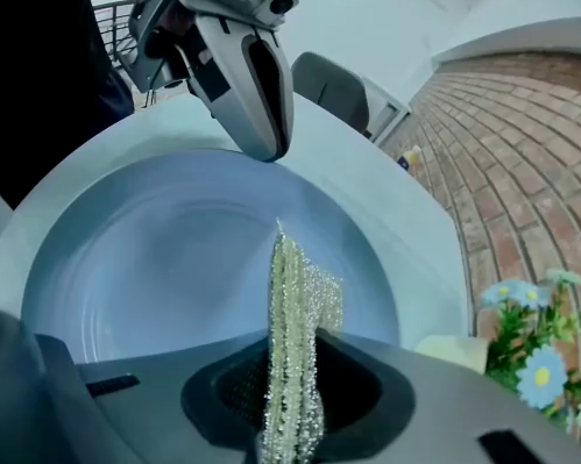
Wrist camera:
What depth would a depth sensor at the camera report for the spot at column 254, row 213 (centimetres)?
14.5
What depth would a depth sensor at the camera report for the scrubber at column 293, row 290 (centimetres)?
9.6
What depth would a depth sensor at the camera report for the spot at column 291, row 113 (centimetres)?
13.3
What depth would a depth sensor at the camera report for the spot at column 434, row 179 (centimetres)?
53.0
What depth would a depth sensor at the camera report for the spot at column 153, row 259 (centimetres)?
10.2
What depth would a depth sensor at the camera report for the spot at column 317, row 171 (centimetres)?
21.6
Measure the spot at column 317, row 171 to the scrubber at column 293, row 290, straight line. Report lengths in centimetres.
16.5
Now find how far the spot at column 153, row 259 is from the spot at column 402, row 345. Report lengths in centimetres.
22.8
